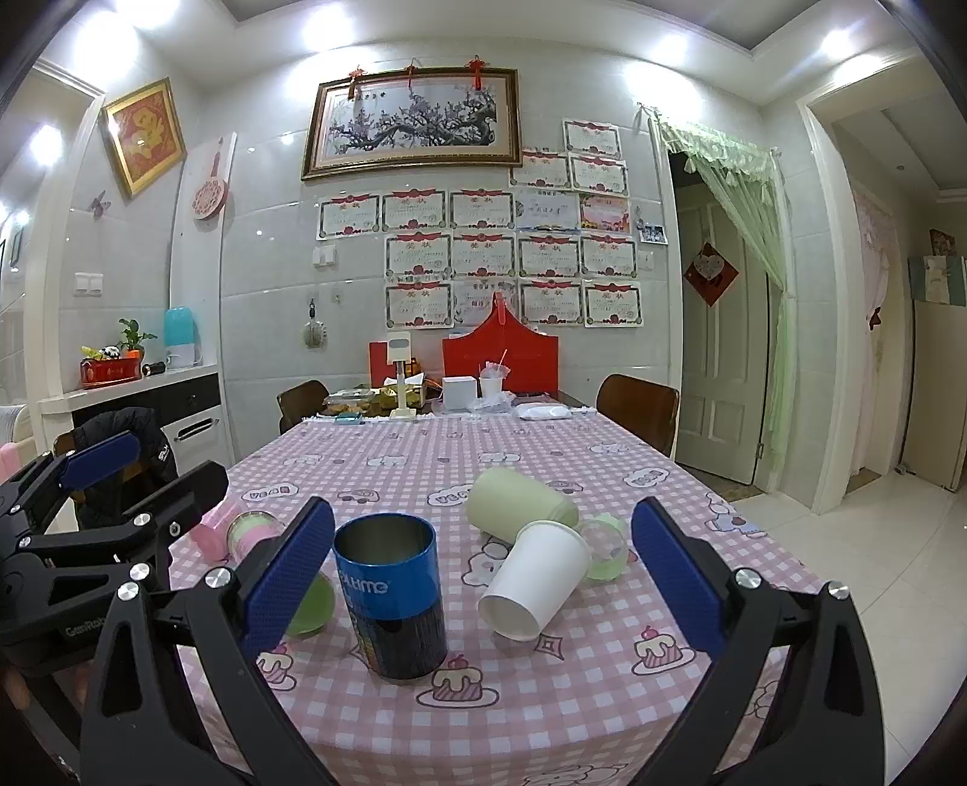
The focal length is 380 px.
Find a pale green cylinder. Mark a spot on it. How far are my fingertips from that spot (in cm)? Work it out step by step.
Where the fingertips would meet: at (483, 498), depth: about 12.9 cm
Pale green cylinder: at (521, 505), depth: about 36.5 cm
Ahead = object depth - fingertip depth = 36.5 - 12.9 = 23.6 cm
Right of the fingertips: about 4.0 cm
Down from the fingertips: about 7.4 cm
Straight-line distance = sqrt(ahead^2 + right^2 + down^2) = sqrt(23.6^2 + 4.0^2 + 7.4^2) = 25.1 cm
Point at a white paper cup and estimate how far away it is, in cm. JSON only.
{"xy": [540, 577], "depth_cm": 25.4}
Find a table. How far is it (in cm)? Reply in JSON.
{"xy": [604, 504], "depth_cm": 47.3}
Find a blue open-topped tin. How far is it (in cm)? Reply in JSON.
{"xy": [393, 595], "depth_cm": 18.6}
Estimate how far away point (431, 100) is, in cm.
128.4
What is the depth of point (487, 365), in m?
1.15
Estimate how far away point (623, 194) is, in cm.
142.3
